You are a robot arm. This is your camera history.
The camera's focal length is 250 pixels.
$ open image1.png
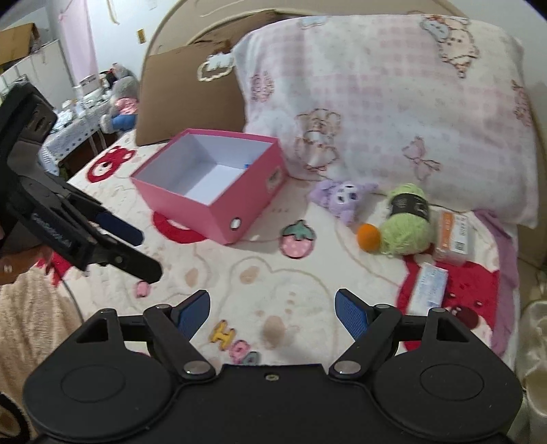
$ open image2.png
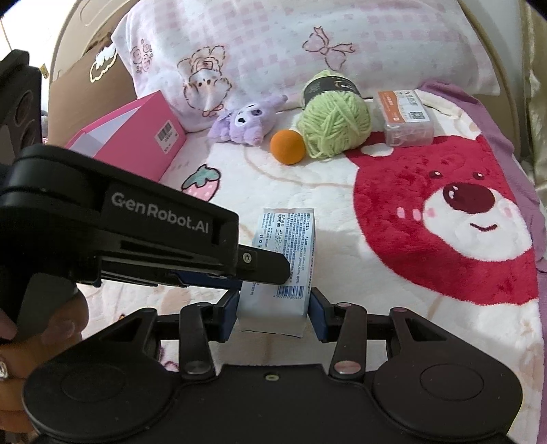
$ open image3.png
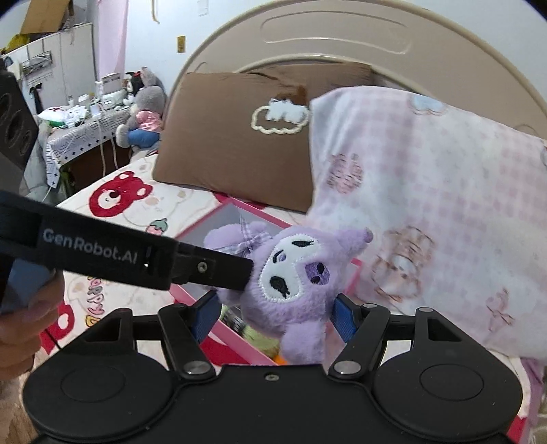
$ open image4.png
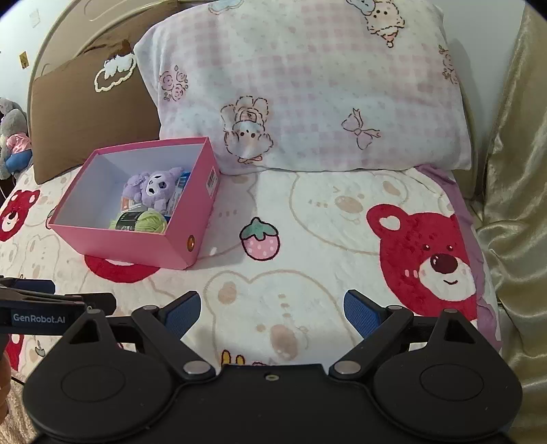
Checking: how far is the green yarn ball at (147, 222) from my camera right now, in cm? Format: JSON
{"estimate_cm": 36.0}
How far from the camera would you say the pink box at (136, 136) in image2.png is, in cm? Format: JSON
{"estimate_cm": 31.2}
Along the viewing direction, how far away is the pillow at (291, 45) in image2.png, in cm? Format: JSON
{"estimate_cm": 29.6}
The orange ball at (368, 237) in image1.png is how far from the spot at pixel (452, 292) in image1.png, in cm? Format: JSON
{"estimate_cm": 15.9}
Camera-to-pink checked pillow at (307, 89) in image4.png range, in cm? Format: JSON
{"estimate_cm": 40.3}
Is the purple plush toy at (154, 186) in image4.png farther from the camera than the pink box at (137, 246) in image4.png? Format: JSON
{"estimate": true}
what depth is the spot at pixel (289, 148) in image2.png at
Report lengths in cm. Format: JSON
{"estimate_cm": 26.6}
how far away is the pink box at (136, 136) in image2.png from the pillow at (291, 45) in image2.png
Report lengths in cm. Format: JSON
{"estimate_cm": 26.3}
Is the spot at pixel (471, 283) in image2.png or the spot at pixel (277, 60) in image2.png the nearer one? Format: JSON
{"estimate": "spot at pixel (471, 283) in image2.png"}
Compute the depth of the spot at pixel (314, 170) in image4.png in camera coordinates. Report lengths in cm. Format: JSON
{"estimate_cm": 47.2}
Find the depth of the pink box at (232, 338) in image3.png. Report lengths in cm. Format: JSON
{"estimate_cm": 32.1}
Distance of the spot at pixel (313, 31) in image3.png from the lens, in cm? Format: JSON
{"estimate_cm": 45.6}
